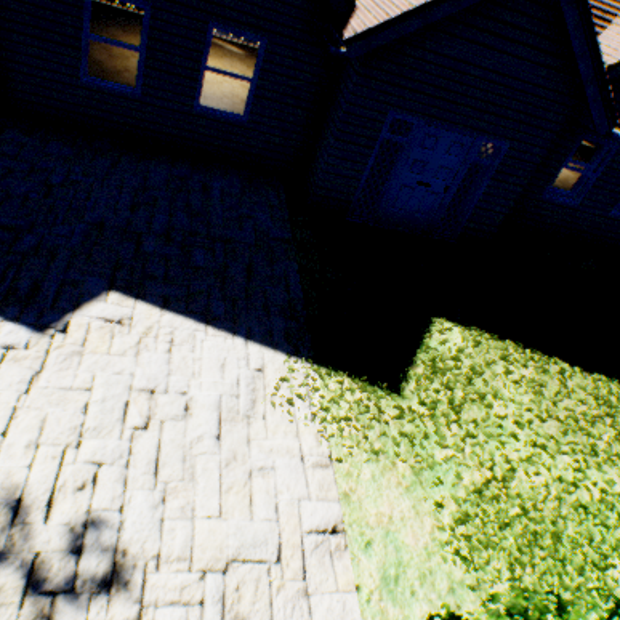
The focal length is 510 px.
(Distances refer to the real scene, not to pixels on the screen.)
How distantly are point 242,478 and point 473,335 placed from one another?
477cm

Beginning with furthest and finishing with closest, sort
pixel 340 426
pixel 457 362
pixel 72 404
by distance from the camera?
pixel 457 362 > pixel 340 426 > pixel 72 404

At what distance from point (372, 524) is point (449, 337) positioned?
3.70m

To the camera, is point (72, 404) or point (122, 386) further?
point (122, 386)

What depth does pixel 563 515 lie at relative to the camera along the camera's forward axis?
20.6ft

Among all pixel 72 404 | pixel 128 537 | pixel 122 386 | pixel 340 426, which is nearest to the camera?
pixel 128 537

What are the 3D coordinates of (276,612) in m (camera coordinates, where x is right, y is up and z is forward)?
(-0.29, -2.53, 4.50)

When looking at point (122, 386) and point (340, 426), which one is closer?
point (122, 386)

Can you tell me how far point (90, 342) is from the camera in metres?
5.95

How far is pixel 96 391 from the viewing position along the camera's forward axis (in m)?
5.50

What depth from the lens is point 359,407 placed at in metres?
6.52

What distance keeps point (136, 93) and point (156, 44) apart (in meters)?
0.96

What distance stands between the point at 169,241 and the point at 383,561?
5.26 m

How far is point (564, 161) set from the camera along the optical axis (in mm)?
11226

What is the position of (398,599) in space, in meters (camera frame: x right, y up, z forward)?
(0.80, -2.64, 4.92)

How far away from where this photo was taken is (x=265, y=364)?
21.5ft

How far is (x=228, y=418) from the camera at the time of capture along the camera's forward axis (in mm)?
5771

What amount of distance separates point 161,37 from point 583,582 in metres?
9.77

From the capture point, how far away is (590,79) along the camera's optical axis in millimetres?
8339

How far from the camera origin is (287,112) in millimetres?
9734

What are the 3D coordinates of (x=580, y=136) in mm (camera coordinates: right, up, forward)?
(5807, 3741, 10870)

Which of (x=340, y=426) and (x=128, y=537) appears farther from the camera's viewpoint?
(x=340, y=426)

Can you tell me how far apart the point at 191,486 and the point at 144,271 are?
3266 mm
